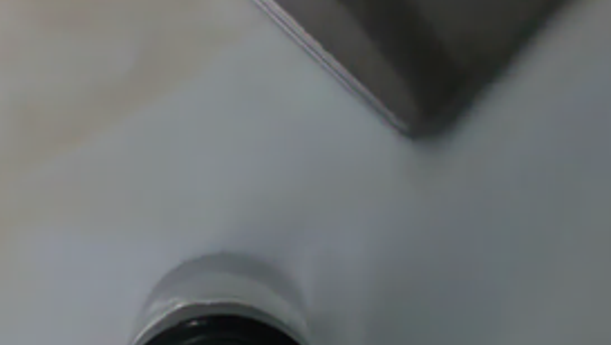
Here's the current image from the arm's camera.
From the surface at (459, 339) to the surface at (565, 166) it is 78 millimeters.
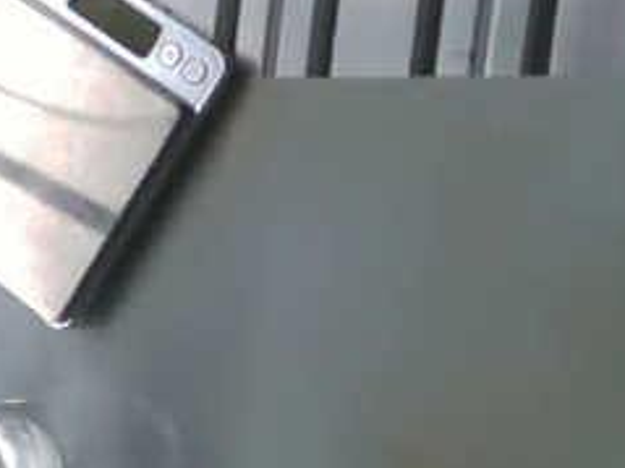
From the surface at (498, 322) to the surface at (401, 312) it is 35 millimeters.
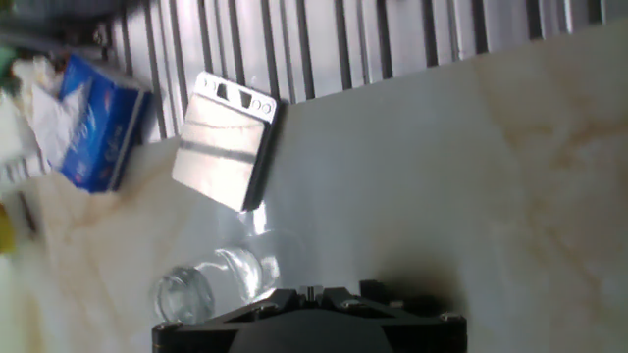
From the surface at (292, 132) to the surface at (370, 184) it is 101 millimeters.
